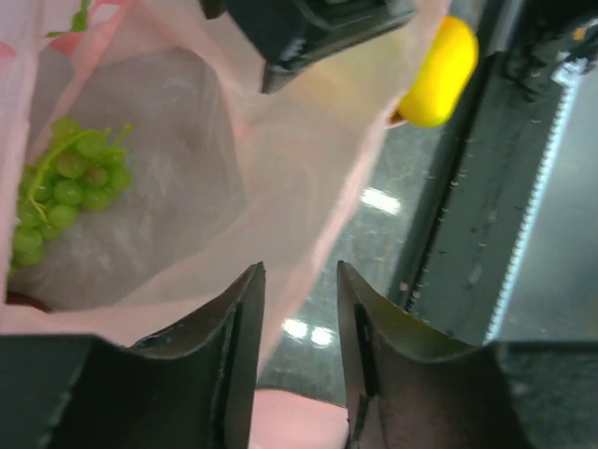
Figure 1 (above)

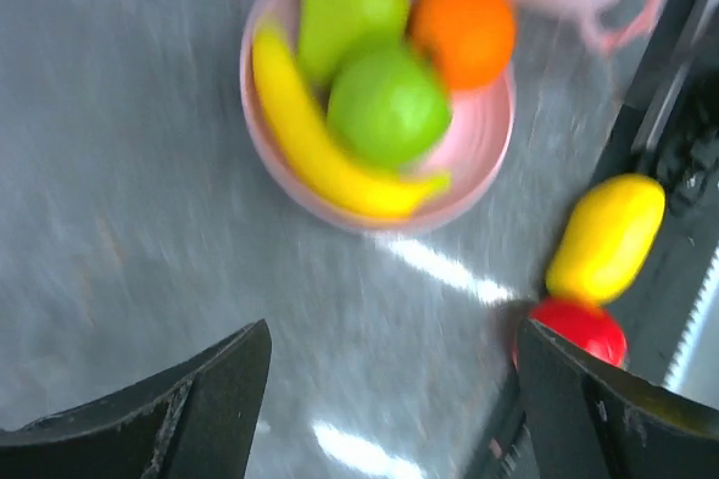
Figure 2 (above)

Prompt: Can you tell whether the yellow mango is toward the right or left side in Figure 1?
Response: Right.

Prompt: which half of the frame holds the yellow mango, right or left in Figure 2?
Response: Right.

